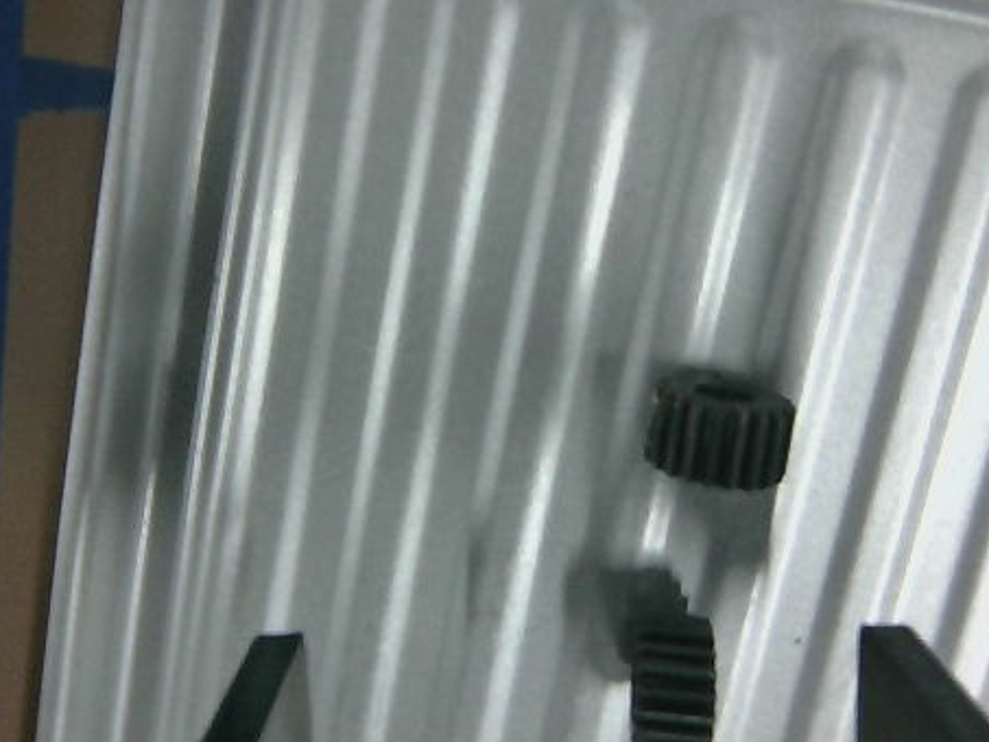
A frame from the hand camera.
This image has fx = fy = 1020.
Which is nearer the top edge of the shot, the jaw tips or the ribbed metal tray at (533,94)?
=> The ribbed metal tray at (533,94)
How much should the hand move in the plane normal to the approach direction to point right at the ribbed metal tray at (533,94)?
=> Left: 7 mm and up: 89 mm
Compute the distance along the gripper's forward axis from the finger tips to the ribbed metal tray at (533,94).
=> Approximately 10 mm
